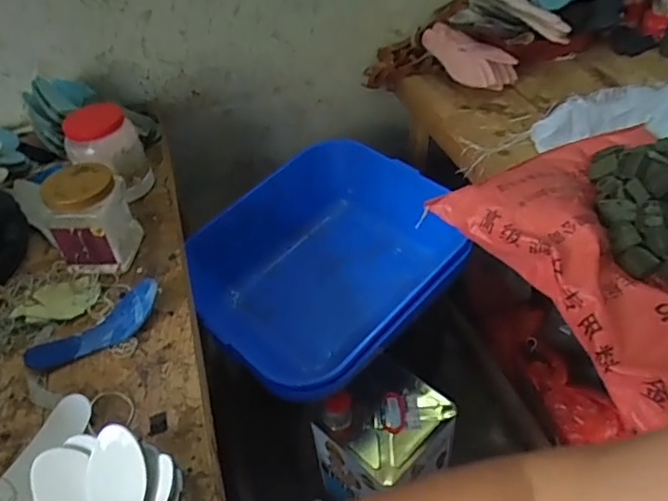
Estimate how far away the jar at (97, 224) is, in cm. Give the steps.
Endpoints: (91, 163), (91, 271)
Real size: about 19.8 cm
Size in pixels = 271 - 163 = 108 px
Focal length: about 550 px
Depth = focal length * real size / size in pixels = 550 * 19.8 / 108 = 100.8 cm
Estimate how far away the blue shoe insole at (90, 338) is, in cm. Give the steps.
Endpoints: (28, 367), (158, 288)
Real size: about 25.1 cm
Size in pixels = sqrt((158 - 28)^2 + (367 - 288)^2) = 152 px
Depth = focal length * real size / size in pixels = 550 * 25.1 / 152 = 90.8 cm
